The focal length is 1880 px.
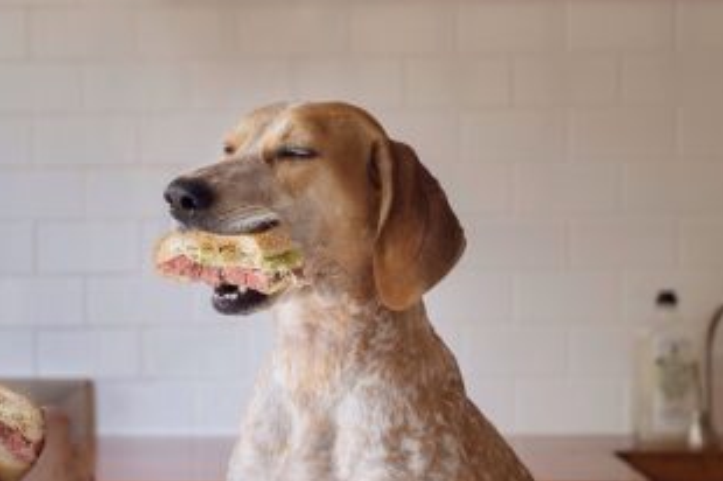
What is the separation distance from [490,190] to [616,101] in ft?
0.99

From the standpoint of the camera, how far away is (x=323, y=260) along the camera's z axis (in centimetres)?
189

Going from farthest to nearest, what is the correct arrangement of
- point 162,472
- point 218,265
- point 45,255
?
point 45,255, point 162,472, point 218,265

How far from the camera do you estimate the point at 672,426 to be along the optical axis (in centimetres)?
359

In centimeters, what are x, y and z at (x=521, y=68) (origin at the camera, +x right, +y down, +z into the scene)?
(31, -34, 376)

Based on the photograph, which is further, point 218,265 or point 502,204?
point 502,204

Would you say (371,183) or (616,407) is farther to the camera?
(616,407)

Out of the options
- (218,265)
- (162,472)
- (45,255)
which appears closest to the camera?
(218,265)

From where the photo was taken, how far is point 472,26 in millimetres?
3752

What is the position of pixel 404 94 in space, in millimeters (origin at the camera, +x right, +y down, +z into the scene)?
(84, -287, 3745)

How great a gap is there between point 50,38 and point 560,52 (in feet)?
3.31

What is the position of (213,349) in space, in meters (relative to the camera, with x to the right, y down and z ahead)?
(-0.29, 0.22, 3.73)

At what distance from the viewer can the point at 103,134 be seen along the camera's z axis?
371 cm

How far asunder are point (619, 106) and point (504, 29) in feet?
0.89

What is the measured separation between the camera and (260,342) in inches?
146

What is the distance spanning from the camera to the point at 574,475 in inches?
121

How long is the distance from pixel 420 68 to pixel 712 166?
23.9 inches

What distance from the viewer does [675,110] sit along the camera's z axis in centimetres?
378

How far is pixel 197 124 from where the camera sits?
3.73 metres

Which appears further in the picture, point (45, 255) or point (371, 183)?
point (45, 255)

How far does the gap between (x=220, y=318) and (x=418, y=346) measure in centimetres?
186

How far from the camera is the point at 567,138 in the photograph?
3.77 meters

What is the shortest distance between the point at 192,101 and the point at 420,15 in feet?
1.58
